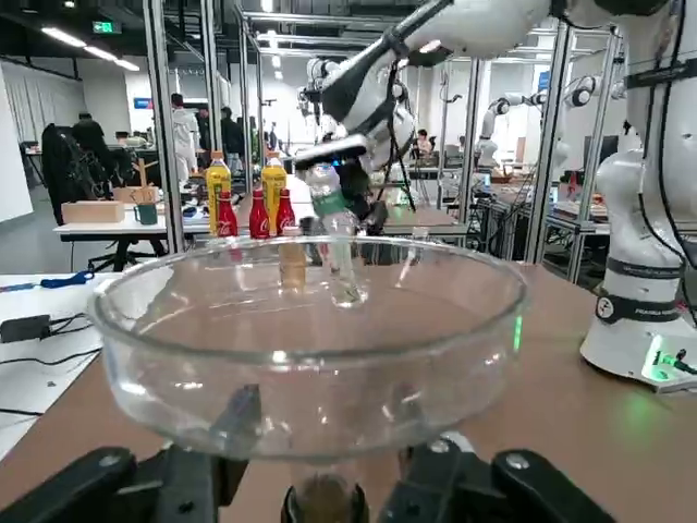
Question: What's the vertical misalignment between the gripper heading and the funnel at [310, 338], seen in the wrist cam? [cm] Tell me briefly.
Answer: Estimate: 1.7 cm up.

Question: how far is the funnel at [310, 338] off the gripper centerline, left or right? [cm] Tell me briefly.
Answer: 0.9 cm left, approximately.

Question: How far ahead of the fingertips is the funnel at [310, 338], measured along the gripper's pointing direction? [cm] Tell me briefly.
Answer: The funnel at [310, 338]: 2.6 cm.

